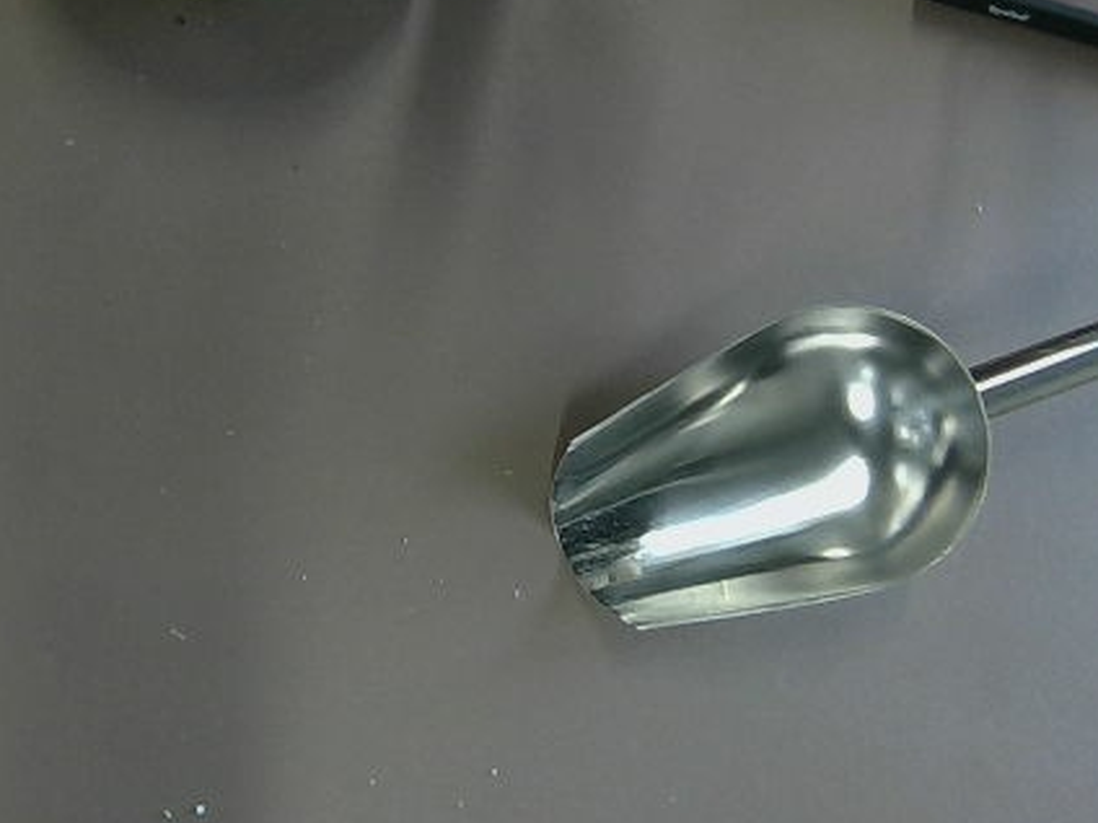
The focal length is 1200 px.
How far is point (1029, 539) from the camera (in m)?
0.45
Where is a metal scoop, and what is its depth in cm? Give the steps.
Position in the image: (809, 464)
Opposite edges: (843, 307), (957, 536)
Span in the image = √((957 - 843)² + (536 - 307)²) = 256 px
True span ≈ 8.8 cm
Depth = focal length · true span / span in the image = 1200 · 8.8 / 256 = 41.2 cm
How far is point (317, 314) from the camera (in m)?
0.42
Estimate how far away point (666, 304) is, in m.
0.44
